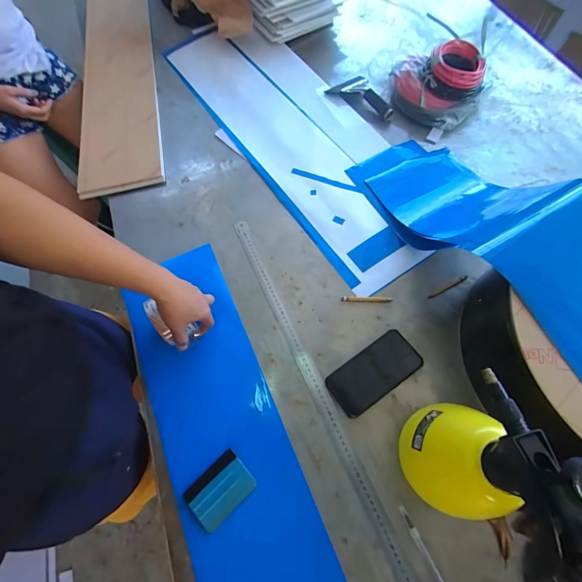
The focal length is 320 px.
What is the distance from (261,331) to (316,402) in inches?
6.38

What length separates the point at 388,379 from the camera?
0.558m

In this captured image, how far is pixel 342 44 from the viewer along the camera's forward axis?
1064 millimetres

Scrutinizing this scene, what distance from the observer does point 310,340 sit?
60.1 centimetres

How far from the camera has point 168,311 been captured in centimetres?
48.2

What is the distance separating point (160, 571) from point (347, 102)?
1.559 m

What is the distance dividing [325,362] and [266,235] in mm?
296

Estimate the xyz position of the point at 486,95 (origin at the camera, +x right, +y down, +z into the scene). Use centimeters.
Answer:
(49.6, -49.7, 81.9)

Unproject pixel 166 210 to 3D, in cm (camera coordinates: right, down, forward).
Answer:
(-28.4, -18.5, 73.7)

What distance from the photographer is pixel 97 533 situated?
43.63 inches

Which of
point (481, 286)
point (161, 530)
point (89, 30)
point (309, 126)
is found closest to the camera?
point (481, 286)

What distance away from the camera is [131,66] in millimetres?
959

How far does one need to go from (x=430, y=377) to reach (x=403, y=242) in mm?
270

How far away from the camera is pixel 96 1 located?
41.16 inches

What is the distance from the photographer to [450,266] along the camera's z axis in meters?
0.637

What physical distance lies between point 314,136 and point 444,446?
711 millimetres

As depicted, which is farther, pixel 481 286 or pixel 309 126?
pixel 309 126

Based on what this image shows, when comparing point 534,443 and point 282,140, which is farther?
point 282,140

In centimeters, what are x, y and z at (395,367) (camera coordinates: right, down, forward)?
(18.3, 13.4, 56.5)

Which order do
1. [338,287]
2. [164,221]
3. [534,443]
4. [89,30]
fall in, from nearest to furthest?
[534,443] < [338,287] < [164,221] < [89,30]

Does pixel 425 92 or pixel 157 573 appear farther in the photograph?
pixel 157 573

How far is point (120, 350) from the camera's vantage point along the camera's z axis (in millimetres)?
577

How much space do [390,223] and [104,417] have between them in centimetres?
61.5
